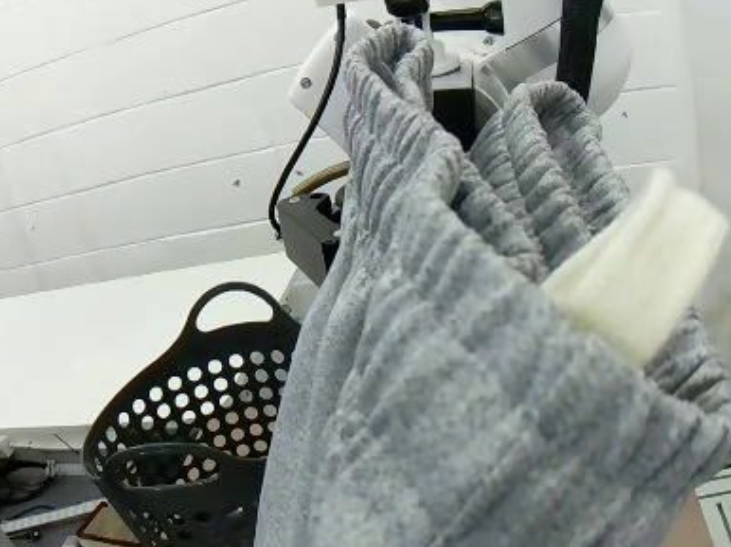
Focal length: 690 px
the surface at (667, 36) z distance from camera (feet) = 5.2
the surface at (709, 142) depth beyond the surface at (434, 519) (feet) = 5.1
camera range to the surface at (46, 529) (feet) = 6.0
